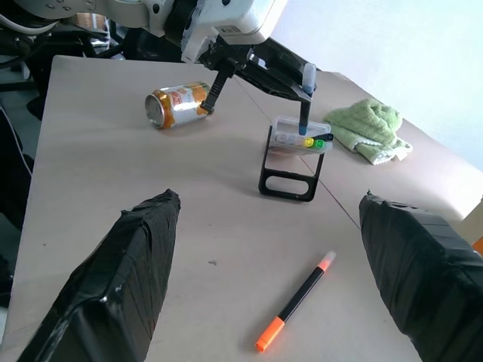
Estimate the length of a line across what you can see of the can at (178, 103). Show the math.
Actual span ≈ 5.5 cm
Endpoints: (175, 87), (182, 123)
Apparent span = √((182 - 175)² + (123 - 87)²) = 37 px
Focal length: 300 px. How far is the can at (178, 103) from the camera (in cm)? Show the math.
Depth = focal length · actual span / apparent span = 300 · 5.5 / 37 = 44.6 cm
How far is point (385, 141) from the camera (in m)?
0.51
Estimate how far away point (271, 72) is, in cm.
27.1
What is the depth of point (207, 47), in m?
0.26
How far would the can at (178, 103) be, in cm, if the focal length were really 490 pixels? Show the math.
Depth = focal length · actual span / apparent span = 490 · 5.5 / 37 = 72.8 cm
